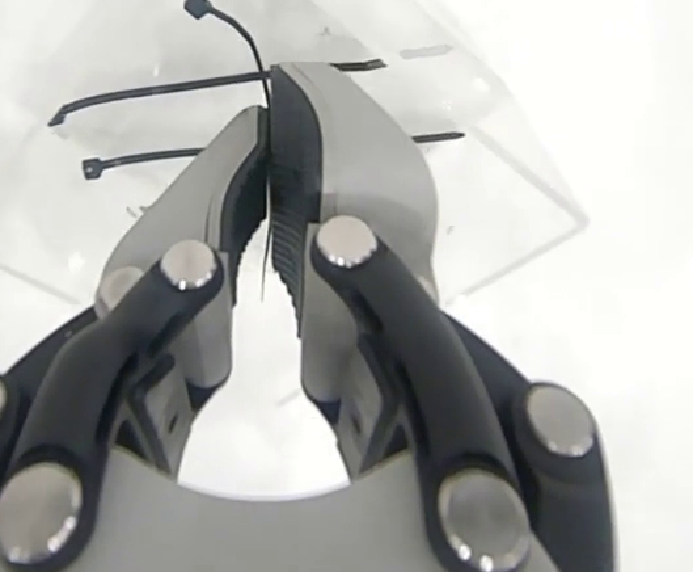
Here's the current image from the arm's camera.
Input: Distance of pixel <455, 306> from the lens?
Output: 8.3 inches
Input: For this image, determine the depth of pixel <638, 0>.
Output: 5.0 inches
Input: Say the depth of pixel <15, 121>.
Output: 5.6 inches
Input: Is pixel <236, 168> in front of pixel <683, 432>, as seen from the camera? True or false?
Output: true
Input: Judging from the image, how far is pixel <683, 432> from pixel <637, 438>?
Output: 0.7 inches
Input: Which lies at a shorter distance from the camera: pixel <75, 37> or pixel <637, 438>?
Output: pixel <75, 37>
